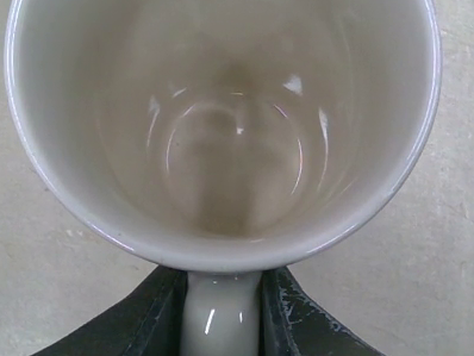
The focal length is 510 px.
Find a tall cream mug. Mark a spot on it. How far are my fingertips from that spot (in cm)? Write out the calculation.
Where the fingertips would meet: at (226, 266), depth ≈ 14.8 cm
Tall cream mug: at (222, 52), depth ≈ 15.7 cm
Forward = object depth - fingertip depth = 15.7 - 14.8 = 0.9 cm
Right of the fingertips ≈ -0.2 cm
Down from the fingertips ≈ -6.4 cm
Total distance = √(forward² + right² + down²) = √(0.9² + (-0.2)² + (-6.4)²) = 6.5 cm
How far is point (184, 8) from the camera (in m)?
0.142
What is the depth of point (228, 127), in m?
0.173
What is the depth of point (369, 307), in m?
0.254
